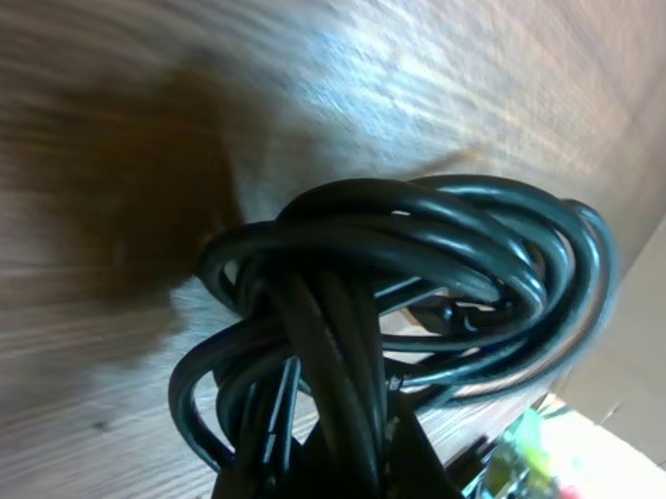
Measured in 3D, the distance from pixel (529, 241) to pixel (662, 97) is 321 millimetres.
Pixel (34, 411) sits 101 millimetres from the camera.
The distance between the lens and pixel (644, 302) is 761 millimetres.
Pixel (662, 97) sits deeper in the scene than pixel (494, 314), by 209 millimetres.
Pixel (529, 241) appears at a camera distance of 102 millimetres.
From where the picture was taken, pixel (359, 34) is about 105 millimetres away.
From the viewpoint of this photo, pixel (149, 405) is 123 millimetres away.
The segment joining pixel (359, 34) and pixel (644, 302) has a length of 868 millimetres.
